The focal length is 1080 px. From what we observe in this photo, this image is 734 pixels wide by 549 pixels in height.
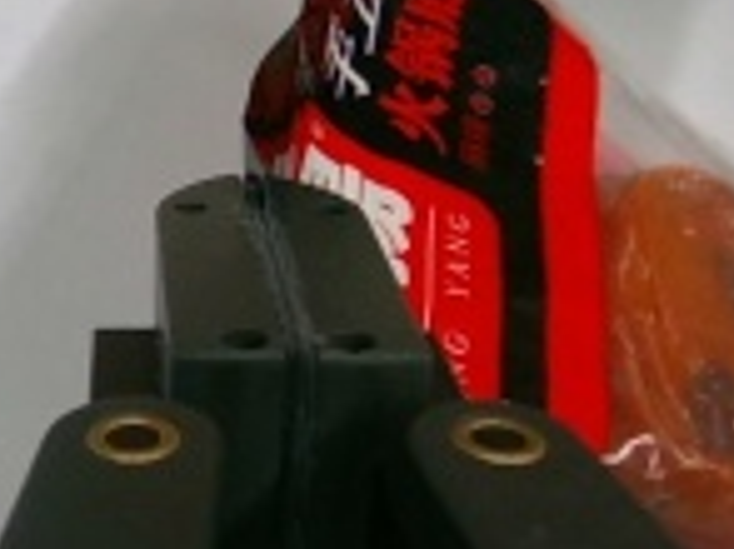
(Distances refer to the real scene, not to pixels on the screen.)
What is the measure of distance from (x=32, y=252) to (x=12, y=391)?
2.3 centimetres

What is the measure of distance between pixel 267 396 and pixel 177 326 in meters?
0.010

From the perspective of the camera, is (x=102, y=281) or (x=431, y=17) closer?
(x=431, y=17)

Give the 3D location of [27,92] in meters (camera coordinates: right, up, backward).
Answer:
(-0.055, 0.030, -0.169)

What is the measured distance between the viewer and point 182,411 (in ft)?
0.269

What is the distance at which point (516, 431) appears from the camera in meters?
0.083

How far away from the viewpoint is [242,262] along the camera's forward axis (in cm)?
10.3

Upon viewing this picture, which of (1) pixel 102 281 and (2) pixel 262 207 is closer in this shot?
(2) pixel 262 207

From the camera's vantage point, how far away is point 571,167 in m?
0.136

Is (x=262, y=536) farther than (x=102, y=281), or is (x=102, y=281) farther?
(x=102, y=281)

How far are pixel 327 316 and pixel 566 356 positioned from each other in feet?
0.121

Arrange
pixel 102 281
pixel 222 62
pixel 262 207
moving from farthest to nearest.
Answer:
pixel 222 62, pixel 102 281, pixel 262 207

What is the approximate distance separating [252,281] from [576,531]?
4.0cm

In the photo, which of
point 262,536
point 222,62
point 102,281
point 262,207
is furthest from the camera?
point 222,62

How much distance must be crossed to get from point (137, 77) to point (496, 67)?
0.069 metres

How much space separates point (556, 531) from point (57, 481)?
3.3cm

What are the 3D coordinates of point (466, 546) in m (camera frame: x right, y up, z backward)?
(0.006, -0.017, -0.069)

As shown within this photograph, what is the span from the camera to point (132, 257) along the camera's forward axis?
0.162 m

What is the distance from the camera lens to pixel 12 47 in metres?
0.173

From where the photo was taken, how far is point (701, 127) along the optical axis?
0.233 meters

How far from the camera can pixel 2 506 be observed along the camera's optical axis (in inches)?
5.30

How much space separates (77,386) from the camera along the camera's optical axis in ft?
0.483

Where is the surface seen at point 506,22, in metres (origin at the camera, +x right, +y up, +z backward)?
(0.017, 0.032, -0.143)
